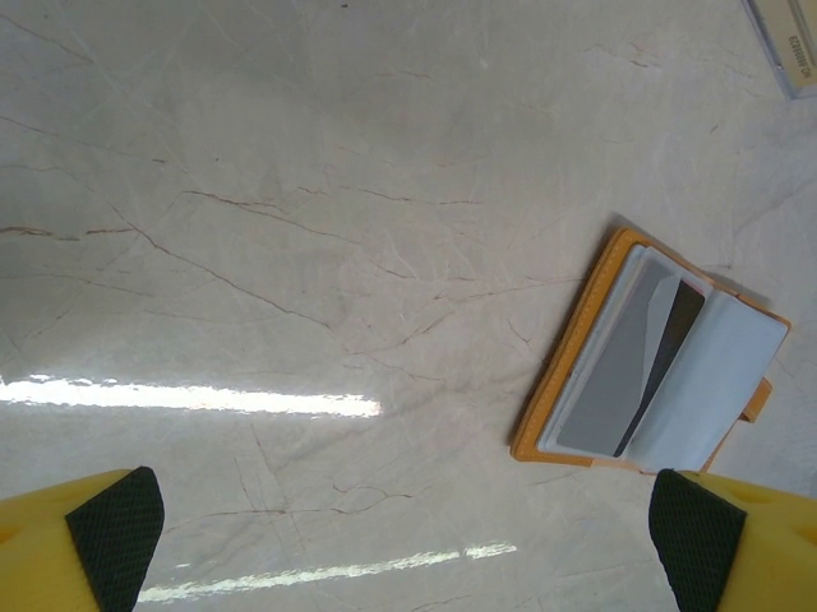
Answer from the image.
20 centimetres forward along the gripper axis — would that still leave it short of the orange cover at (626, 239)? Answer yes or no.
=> no
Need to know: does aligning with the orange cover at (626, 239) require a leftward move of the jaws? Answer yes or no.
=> no
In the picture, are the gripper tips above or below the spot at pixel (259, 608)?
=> above
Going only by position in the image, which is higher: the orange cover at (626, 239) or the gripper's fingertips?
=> the orange cover at (626, 239)
